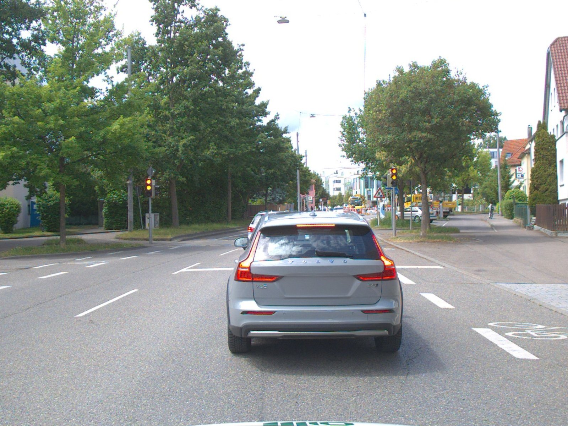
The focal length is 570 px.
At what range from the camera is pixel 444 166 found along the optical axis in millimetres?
26250

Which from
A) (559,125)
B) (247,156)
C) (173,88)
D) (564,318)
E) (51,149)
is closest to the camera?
(564,318)

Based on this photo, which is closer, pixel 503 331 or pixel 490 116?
pixel 503 331

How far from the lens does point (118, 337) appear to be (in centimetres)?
722

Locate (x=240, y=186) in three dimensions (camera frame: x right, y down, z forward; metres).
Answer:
(-4.15, -2.40, 53.95)

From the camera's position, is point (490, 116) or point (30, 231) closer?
point (490, 116)

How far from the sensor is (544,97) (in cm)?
4668

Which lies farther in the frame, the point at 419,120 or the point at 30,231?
the point at 30,231

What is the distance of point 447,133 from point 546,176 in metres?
20.8

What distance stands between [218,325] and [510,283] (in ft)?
22.4

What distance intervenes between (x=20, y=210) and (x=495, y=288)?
34481 millimetres

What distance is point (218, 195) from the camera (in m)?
57.9

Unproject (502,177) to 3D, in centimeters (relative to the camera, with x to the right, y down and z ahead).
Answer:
(2786, -430, 7342)

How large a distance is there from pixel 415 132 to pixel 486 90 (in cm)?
334

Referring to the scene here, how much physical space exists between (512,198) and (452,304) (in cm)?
5268

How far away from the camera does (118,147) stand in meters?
24.9

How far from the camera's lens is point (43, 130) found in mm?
22543

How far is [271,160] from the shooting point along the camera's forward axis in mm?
49598

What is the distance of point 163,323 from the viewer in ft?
26.4

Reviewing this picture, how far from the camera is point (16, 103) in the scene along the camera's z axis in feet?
71.4

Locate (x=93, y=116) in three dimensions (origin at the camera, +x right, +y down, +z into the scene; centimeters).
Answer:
(-834, -405, 2505)

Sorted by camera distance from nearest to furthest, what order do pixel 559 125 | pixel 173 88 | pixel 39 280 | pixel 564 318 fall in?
pixel 564 318
pixel 39 280
pixel 173 88
pixel 559 125

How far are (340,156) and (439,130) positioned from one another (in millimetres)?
18344
